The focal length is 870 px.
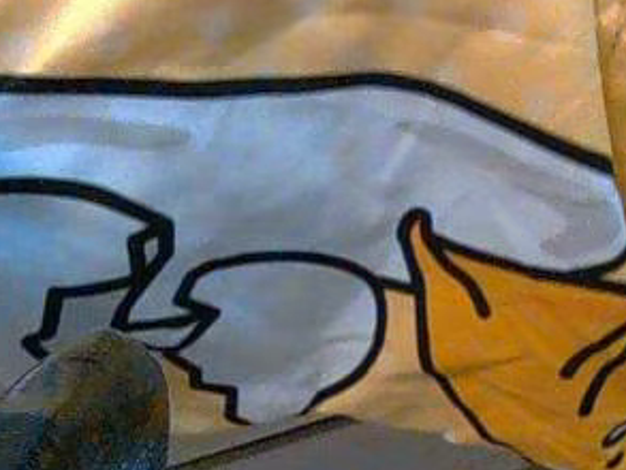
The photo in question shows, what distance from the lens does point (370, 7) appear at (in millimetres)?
268

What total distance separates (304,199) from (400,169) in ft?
0.116

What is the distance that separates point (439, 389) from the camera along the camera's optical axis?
0.366 metres

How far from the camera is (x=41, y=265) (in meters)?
0.308

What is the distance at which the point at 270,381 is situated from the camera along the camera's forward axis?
378mm

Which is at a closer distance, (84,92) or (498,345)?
(84,92)

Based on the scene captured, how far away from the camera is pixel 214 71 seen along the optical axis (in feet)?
0.904

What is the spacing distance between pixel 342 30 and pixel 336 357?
0.149 m

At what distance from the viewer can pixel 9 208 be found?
0.292 meters

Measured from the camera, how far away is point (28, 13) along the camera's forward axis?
0.265 metres

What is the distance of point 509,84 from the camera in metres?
0.271

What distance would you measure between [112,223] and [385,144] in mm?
96

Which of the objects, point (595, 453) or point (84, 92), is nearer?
point (84, 92)

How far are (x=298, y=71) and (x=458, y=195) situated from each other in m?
0.071

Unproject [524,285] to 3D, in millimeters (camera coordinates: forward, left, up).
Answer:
(316, -79, -19)

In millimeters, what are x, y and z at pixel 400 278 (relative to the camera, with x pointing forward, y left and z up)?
(333, -34, -17)

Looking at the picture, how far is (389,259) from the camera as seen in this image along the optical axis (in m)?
0.329

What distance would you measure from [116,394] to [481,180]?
22.5 centimetres

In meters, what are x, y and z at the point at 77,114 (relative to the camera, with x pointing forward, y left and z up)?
(0.278, 0.072, 0.037)

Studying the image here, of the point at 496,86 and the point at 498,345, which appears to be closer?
the point at 496,86

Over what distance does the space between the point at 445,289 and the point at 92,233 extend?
12.9cm
